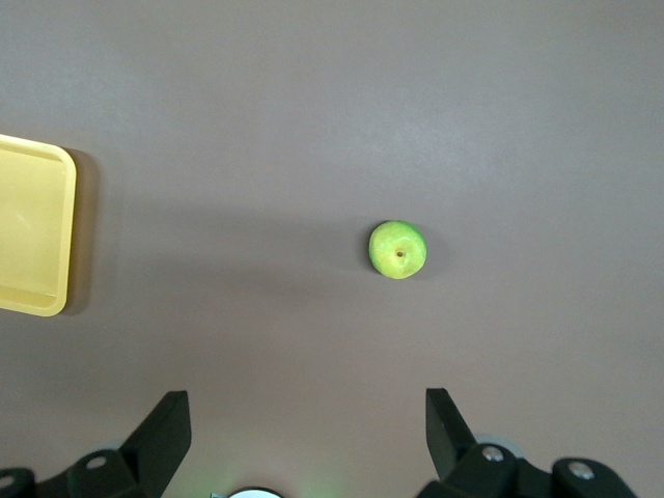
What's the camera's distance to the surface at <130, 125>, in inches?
23.2 inches.
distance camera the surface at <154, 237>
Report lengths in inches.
24.4 inches.
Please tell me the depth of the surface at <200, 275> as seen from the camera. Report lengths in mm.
628 millimeters.
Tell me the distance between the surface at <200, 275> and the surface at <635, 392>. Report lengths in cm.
71.1 centimeters.
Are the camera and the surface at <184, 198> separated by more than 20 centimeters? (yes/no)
Yes.
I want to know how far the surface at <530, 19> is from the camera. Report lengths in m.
0.536 meters.
